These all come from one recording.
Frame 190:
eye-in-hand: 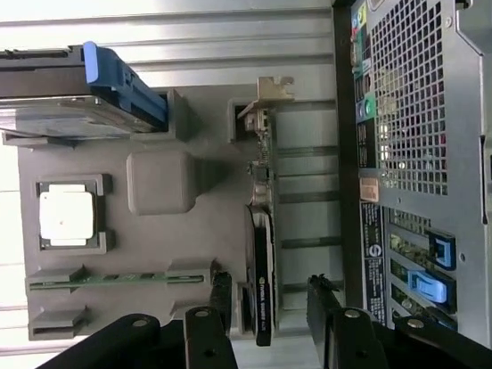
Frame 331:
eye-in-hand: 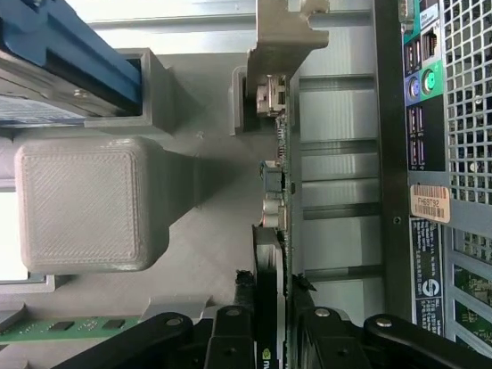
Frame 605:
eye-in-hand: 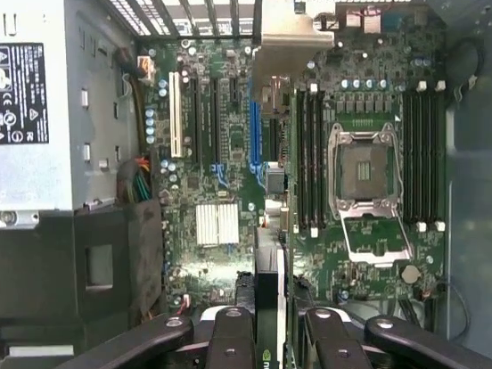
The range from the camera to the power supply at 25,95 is 22.5cm.
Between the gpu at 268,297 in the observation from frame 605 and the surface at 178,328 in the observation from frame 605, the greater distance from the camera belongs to the gpu at 268,297 in the observation from frame 605.
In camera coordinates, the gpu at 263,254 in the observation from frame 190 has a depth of 22.4cm.
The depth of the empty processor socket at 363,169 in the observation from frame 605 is 37.2cm.
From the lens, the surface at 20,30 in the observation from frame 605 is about 22.2cm away.
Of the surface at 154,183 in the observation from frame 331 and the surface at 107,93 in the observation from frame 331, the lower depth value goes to the surface at 154,183 in the observation from frame 331.
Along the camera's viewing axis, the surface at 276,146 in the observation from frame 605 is 37.0cm out.
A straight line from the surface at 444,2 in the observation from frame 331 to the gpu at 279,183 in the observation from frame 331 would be 11.3cm long.
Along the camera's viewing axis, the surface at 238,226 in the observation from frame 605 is 37.0cm out.
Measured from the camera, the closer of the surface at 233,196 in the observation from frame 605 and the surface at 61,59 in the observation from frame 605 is the surface at 61,59 in the observation from frame 605.
